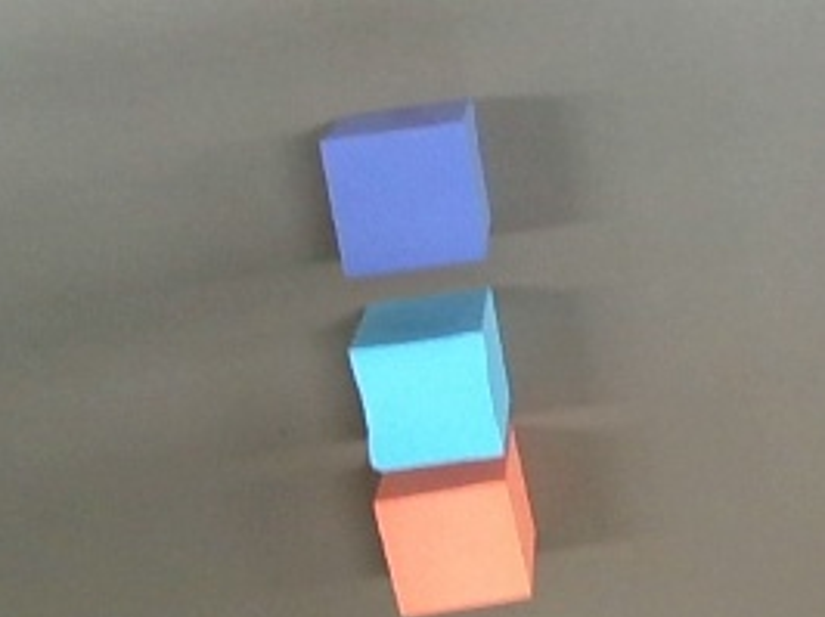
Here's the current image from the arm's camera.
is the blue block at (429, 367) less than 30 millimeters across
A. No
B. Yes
A

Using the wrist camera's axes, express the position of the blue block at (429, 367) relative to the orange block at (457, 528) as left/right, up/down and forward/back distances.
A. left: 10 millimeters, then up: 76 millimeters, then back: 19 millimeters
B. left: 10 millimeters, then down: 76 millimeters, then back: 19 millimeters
A

